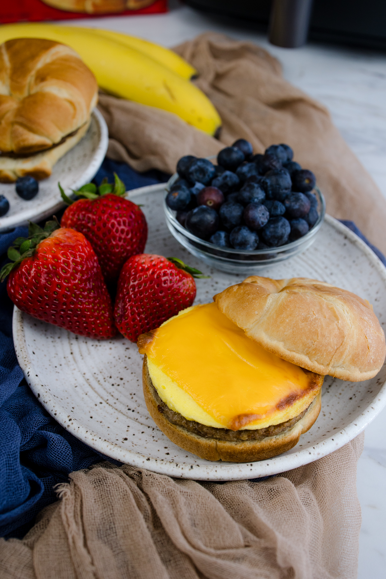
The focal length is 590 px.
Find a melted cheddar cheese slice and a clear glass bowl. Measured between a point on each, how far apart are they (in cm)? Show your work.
Melted cheddar cheese slice: pixel (223, 373), depth: about 30.0 cm
Clear glass bowl: pixel (240, 255), depth: about 37.2 cm
Gap across the image: about 6.6 cm
Depth gap = 37.2 - 30.0 = 7.2 cm
Straight-line distance = sqrt(gap across the image^2 + depth gap^2) = sqrt(6.6^2 + 7.2^2) = 9.8 cm
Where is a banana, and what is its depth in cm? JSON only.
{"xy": [151, 52], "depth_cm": 59.9}
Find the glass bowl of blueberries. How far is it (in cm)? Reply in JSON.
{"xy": [243, 207], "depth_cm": 36.6}
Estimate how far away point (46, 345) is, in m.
0.355
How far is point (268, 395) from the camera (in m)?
0.293
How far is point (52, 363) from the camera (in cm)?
34.7
